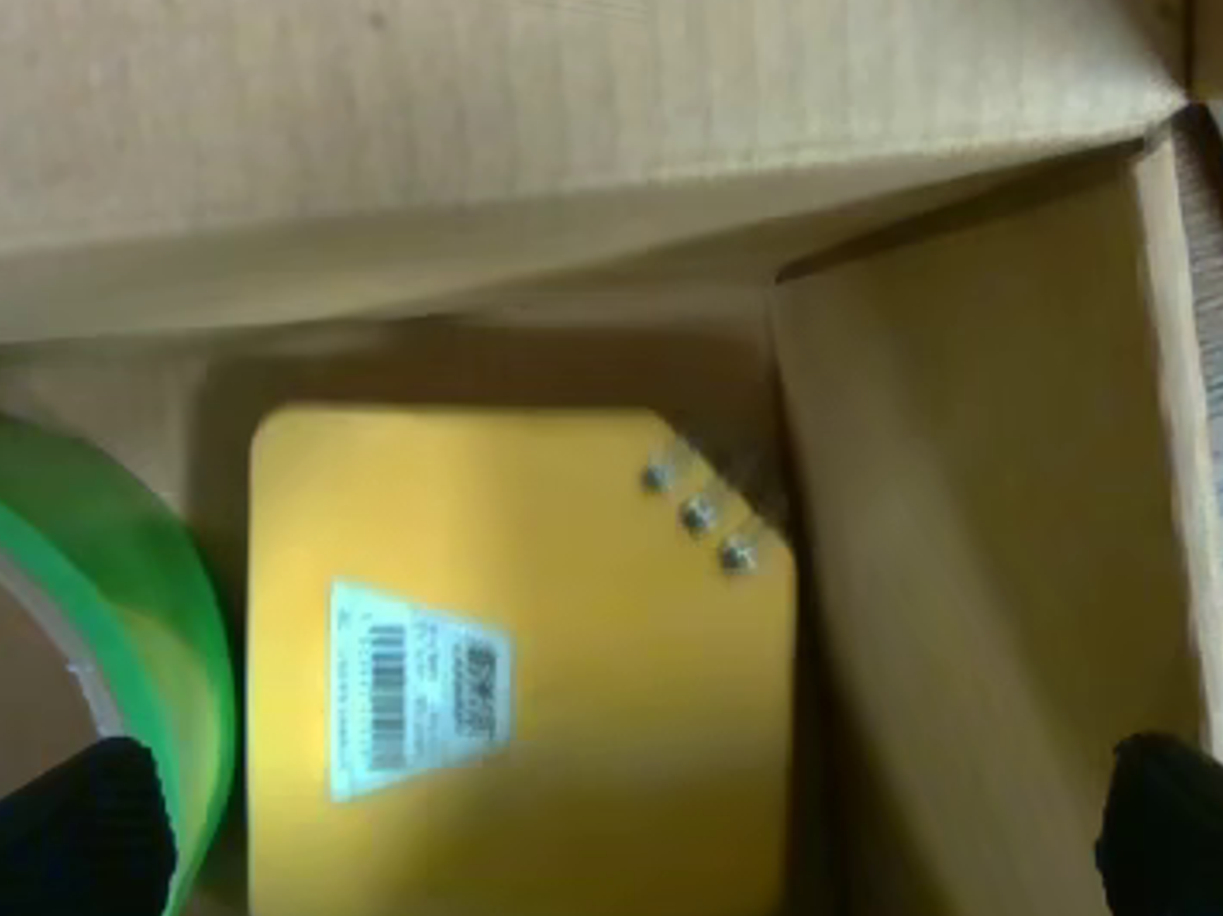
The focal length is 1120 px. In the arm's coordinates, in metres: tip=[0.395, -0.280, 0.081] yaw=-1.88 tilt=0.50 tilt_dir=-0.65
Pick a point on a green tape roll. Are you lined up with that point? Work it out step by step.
Green tape roll: at (63, 552)
Going straight down, the gripper lands at: (555, 632)
Offset right in the image ≈ -0.059 m
Offset up in the image ≈ 0.017 m
Image right, in the arm's axes = (cos(yaw), sin(yaw)) = (cos(-1.88), sin(-1.88)) = (-0.304, -0.953)
Image up, in the arm's axes = (-sin(yaw), cos(yaw)) = (0.953, -0.304)
Move = offset right × image right + offset up × image up = -0.059 × (-0.304, -0.953) + 0.017 × (0.953, -0.304) = (0.034, 0.051) m
Goal = tip + move = (0.395, -0.280) + (0.034, 0.051) = (0.429, -0.229) m
Distance to move = √(0.034² + 0.051²) = 0.061 m
Lined up (within 0.02 m)? 0.061 ≥ 0.02, so no
